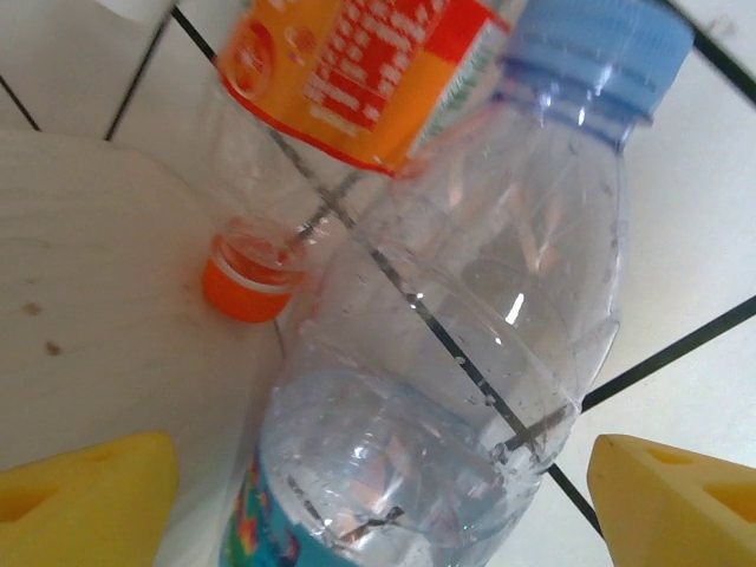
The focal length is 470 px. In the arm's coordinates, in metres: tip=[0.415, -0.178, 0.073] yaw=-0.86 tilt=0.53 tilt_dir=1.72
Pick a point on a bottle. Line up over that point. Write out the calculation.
Bottle: pixel (416, 489)
Where the gripper would land: (402, 434)
Gap right in the picture ≈ 0.004 m
Gap up in the picture ≈ -0.011 m
Picture right, in the arm's axes = (cos(yaw), sin(yaw)) = (cos(-0.86), sin(-0.86)) = (0.652, -0.758)
Picture up, in the arm's axes = (-sin(yaw), cos(yaw)) = (0.758, 0.652)
Move = gap right * picture right + gap up * picture up = 0.004 * (0.652, -0.758) + (-0.011) * (0.758, 0.652) = (-0.006, -0.010) m
New position = tip + move = (0.415, -0.178) + (-0.006, -0.010) = (0.409, -0.188) m
Length of the move = sqrt((-0.006)^2 + (-0.010)^2) = 0.012 m
Lined up before the move (within 0.02 m)? 0.012 < 0.02, so yes
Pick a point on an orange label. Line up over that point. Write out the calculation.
Orange label: pixel (347, 76)
Where the gripper would land: (402, 434)
Gap right in the picture ≈ -0.013 m
Gap up in the picture ≈ 0.076 m
Picture right, in the arm's axes = (cos(yaw), sin(yaw)) = (cos(-0.86), sin(-0.86)) = (0.652, -0.758)
Picture up, in the arm's axes = (-sin(yaw), cos(yaw)) = (0.758, 0.652)
Move = gap right * picture right + gap up * picture up = -0.013 * (0.652, -0.758) + 0.076 * (0.758, 0.652) = (0.049, 0.059) m
New position = tip + move = (0.415, -0.178) + (0.049, 0.059) = (0.464, -0.119) m
Length of the move = sqrt(0.049^2 + 0.059^2) = 0.077 m
Lined up before the move (within 0.02 m)? 0.077 >= 0.02, so no
